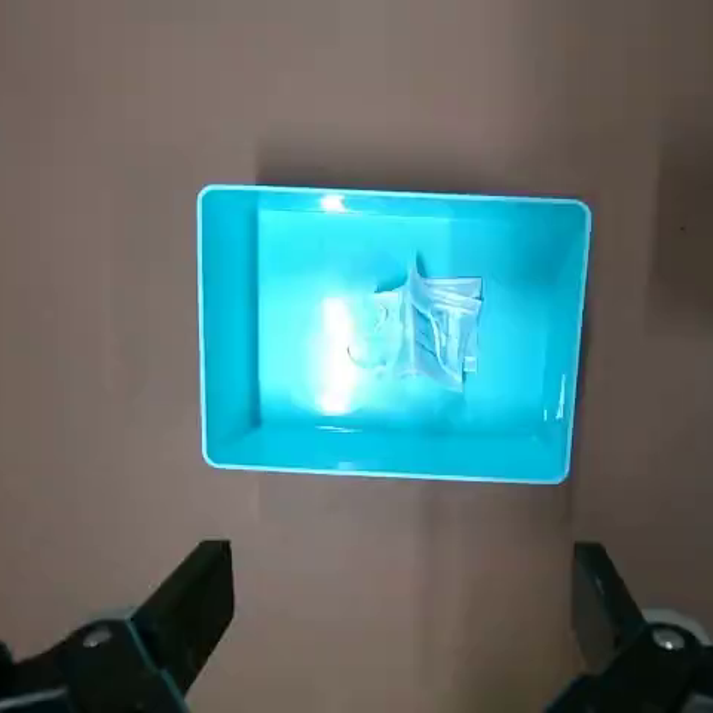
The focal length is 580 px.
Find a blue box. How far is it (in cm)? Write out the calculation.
Location: (225, 339)
Opposite edges: (199, 326), (579, 343)
Size in pixels = √((579 − 199)² + (343 − 326)²) = 380 px
Actual size ≈ 32.4 cm
Depth = focal length × actual size ÷ size in pixels = 580 × 32.4 ÷ 380 = 49.5 cm
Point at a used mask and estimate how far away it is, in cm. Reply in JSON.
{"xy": [421, 326], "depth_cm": 55.5}
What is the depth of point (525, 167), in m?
0.554
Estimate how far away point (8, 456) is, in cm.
60.7
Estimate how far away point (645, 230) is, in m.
0.562
